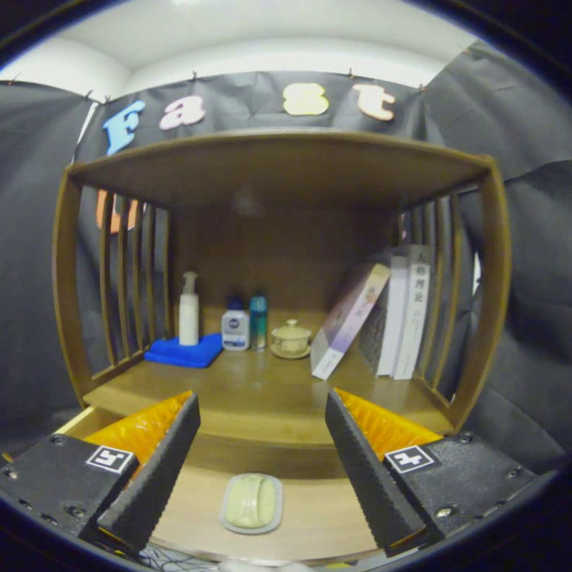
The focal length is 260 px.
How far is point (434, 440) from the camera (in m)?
0.069
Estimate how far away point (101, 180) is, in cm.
29.3
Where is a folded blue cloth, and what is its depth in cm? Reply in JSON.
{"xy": [185, 352], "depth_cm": 48.0}
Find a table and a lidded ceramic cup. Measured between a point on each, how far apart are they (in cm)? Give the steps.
Table: at (261, 400), depth ≈ 35.1 cm
Lidded ceramic cup: at (290, 337), depth ≈ 50.5 cm
Gap in the image plane ≈ 9.8 cm
Depth gap = 50.5 - 35.1 = 15.4 cm
Straight-line distance = √(gap in the image plane² + depth gap²) = √(9.8² + 15.4²) = 18.3 cm
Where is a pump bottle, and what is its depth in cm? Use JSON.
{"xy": [188, 310], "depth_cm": 55.4}
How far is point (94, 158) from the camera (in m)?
0.869
